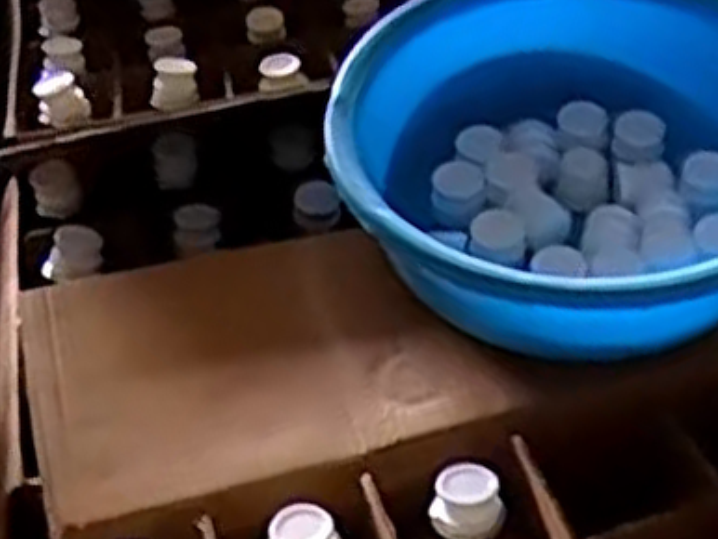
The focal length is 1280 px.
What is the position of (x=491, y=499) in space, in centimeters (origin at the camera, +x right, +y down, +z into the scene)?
(9.0, 15.5, 85.4)

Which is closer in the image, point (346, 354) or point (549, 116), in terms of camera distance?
point (346, 354)

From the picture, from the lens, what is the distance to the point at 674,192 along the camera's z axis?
1.015m

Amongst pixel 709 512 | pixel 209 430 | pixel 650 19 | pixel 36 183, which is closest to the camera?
pixel 709 512

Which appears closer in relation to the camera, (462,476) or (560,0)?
(462,476)

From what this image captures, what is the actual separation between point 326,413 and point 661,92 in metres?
0.422

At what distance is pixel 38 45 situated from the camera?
1.418 meters

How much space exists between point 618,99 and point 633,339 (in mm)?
317

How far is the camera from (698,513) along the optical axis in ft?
2.690

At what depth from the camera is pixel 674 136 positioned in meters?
1.121

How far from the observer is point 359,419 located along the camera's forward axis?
3.040 ft

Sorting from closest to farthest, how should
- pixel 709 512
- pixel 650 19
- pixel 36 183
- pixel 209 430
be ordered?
1. pixel 709 512
2. pixel 209 430
3. pixel 650 19
4. pixel 36 183

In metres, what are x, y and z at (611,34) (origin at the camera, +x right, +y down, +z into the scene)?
(0.211, -0.196, 1.072)

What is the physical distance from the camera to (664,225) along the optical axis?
0.992 m

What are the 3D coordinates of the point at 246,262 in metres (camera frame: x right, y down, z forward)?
(-0.090, -0.005, 1.027)

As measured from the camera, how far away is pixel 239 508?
0.886 meters

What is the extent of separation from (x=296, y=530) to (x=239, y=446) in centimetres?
10.6

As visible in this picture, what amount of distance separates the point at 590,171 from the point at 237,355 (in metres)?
0.327

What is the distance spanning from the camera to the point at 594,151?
3.490 ft

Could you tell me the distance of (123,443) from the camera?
0.924 meters

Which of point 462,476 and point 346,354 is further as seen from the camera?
point 346,354

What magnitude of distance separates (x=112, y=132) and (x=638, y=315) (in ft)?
1.846

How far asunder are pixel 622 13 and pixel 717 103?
0.116 metres
